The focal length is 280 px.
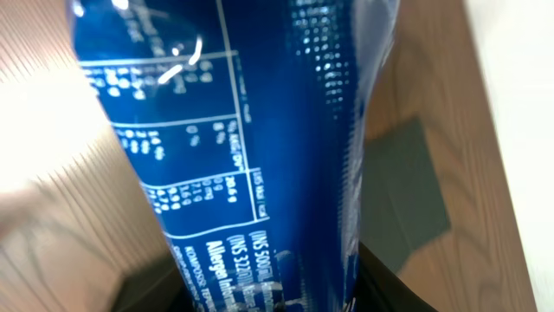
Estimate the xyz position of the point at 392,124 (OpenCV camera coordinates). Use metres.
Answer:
(0.149, -0.042, 0.369)

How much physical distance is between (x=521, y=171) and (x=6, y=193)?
66.6 cm

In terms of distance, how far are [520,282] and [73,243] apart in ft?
2.33

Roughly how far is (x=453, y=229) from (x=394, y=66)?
274 mm

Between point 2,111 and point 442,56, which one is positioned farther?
point 442,56

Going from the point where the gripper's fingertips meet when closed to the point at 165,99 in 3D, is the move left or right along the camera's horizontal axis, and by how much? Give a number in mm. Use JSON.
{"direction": "left", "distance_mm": 18}

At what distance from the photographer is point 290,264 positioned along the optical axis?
2.42 inches

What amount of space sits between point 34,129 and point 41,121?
1.1 cm

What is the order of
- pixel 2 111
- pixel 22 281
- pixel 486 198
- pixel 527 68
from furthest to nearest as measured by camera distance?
pixel 486 198 > pixel 527 68 > pixel 22 281 > pixel 2 111

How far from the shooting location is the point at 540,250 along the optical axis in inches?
18.52

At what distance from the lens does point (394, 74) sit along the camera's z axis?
13.91 inches

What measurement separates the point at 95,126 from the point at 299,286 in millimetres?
305

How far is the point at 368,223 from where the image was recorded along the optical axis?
15.54 inches

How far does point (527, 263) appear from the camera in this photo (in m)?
0.50

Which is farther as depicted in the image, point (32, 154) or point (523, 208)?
point (523, 208)

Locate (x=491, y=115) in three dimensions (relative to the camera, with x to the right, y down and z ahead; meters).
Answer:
(0.308, -0.059, 0.404)

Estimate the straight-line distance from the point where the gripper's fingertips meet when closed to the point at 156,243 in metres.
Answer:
0.29

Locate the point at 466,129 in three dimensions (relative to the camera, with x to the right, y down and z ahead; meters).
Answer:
(0.268, -0.038, 0.399)

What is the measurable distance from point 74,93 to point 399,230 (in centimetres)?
43.9

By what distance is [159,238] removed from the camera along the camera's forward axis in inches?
13.14

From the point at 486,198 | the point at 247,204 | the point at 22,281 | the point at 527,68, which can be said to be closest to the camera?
the point at 247,204

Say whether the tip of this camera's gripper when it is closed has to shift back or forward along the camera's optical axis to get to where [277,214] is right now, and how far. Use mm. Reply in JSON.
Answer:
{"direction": "back", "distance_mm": 37}

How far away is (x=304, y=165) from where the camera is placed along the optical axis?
2.20 inches

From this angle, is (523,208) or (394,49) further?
(523,208)

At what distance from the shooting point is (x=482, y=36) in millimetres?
369

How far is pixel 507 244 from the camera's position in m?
0.47

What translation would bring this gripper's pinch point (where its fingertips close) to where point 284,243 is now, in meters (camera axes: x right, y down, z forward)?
(0.002, -0.015, -0.035)
